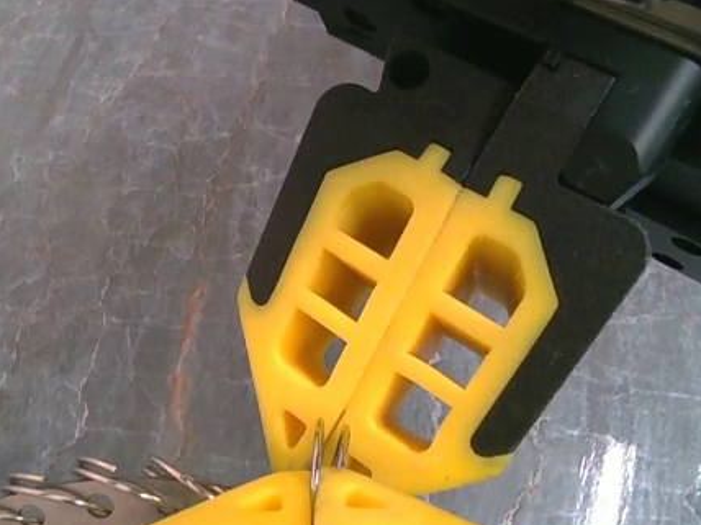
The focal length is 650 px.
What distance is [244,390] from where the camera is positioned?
210 mm

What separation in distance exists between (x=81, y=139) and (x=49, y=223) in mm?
43

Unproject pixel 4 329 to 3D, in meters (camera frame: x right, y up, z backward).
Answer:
(-0.118, -0.023, -0.210)

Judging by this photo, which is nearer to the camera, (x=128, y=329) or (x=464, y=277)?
(x=464, y=277)

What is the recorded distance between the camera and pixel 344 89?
9.7 cm

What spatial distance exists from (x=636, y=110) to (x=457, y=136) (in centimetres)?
2.3

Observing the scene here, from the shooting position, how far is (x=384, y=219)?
10.3 cm

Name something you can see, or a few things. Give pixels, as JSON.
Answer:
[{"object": "small ring", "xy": [330, 452]}]

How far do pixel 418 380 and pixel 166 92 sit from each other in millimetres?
225

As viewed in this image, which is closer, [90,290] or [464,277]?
[464,277]

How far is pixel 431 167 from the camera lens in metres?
0.093

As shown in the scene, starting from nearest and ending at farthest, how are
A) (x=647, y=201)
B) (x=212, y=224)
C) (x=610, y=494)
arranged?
1. (x=647, y=201)
2. (x=610, y=494)
3. (x=212, y=224)

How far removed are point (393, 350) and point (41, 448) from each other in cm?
14.3

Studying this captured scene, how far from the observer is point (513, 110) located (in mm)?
88

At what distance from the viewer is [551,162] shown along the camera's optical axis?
87 millimetres

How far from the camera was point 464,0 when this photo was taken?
0.295 feet

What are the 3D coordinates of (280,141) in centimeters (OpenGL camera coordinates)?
(-3.0, 5.2, -27.3)

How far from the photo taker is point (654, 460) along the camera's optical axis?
0.706 ft
